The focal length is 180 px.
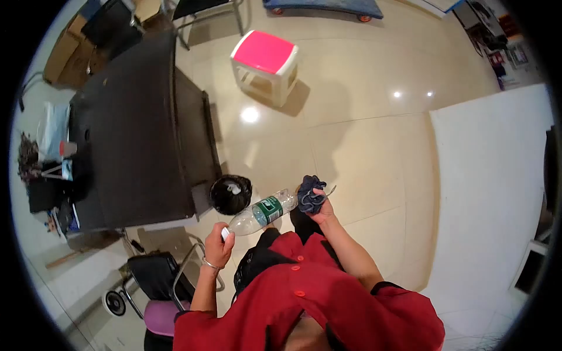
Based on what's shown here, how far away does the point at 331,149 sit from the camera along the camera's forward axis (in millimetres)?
1298

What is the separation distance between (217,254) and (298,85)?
1194mm

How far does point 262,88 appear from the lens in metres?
1.153

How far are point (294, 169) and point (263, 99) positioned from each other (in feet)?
1.823

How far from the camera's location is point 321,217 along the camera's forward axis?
1.618ft

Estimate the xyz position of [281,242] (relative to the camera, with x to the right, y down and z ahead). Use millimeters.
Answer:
(-8, 241, 577)

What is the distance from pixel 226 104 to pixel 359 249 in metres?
1.229

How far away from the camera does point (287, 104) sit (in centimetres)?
123.2

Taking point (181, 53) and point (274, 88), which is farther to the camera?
point (181, 53)

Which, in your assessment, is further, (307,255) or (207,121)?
(207,121)

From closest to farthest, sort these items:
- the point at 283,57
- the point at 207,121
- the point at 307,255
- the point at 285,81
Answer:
the point at 307,255
the point at 283,57
the point at 285,81
the point at 207,121

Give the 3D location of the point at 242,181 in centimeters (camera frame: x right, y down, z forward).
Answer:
(-25.5, 6.2, 107.5)

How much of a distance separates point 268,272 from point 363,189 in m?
1.133

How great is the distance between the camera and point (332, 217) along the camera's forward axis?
1.592ft

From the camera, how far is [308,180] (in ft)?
1.603

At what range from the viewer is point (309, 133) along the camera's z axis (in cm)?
128.6

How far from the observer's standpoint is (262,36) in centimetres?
77.2

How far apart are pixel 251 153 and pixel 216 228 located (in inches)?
38.22

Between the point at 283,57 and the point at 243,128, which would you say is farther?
the point at 243,128

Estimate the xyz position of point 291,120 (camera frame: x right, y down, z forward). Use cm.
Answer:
(5.3, -36.2, 126.4)

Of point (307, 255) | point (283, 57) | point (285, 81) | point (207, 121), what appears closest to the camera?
point (307, 255)

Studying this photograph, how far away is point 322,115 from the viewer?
1260 mm

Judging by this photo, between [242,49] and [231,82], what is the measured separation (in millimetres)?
419
